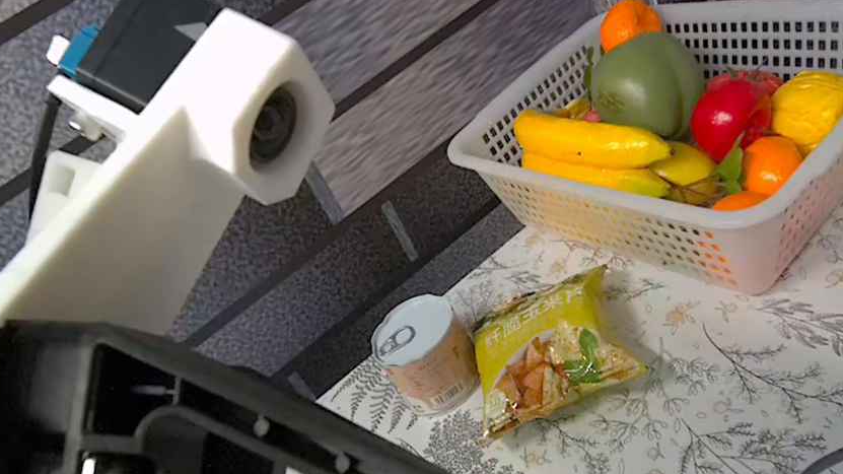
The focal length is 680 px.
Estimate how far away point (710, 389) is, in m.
0.479
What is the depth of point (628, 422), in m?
0.490
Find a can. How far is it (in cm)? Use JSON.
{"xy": [424, 349], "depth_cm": 53.9}
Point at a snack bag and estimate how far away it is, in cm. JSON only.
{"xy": [546, 353], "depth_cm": 50.8}
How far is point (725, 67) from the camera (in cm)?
66.2
